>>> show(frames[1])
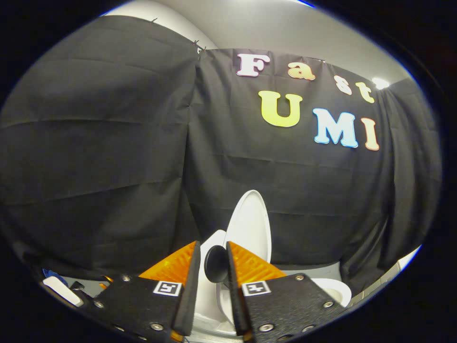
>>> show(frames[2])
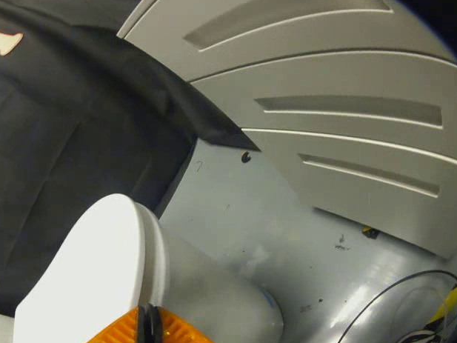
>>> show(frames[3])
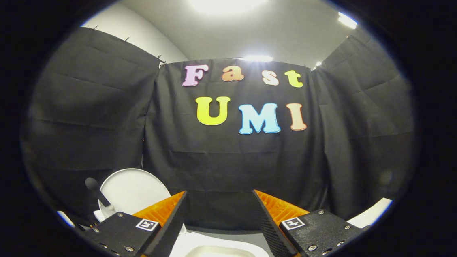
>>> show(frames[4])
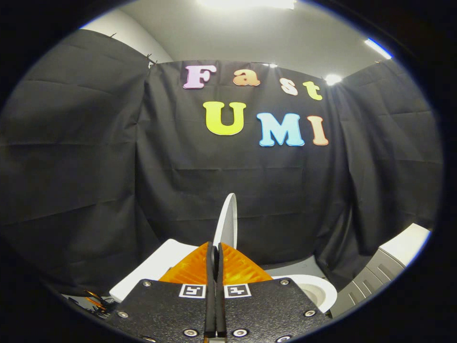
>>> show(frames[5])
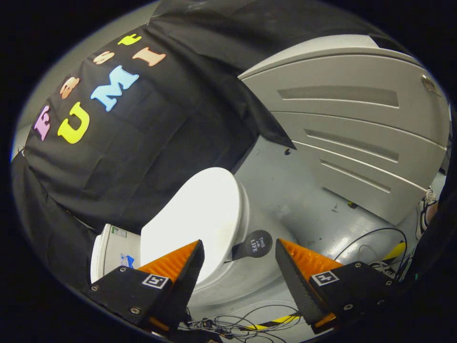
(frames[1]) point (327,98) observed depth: 0.935 m
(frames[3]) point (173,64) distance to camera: 1.400 m
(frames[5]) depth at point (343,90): 0.132 m
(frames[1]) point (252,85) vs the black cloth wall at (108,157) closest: the black cloth wall at (108,157)
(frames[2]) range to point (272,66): 0.207 m
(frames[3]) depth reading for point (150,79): 1.219 m
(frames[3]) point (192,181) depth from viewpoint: 1.010 m
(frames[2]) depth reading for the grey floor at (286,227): 0.583 m
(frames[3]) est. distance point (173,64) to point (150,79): 0.396 m
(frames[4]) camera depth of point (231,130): 1.115 m
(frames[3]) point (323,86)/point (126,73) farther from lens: point (323,86)
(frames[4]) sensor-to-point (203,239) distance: 1.004 m
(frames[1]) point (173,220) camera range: 0.900 m
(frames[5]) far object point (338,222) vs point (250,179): point (250,179)
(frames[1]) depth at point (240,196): 1.030 m
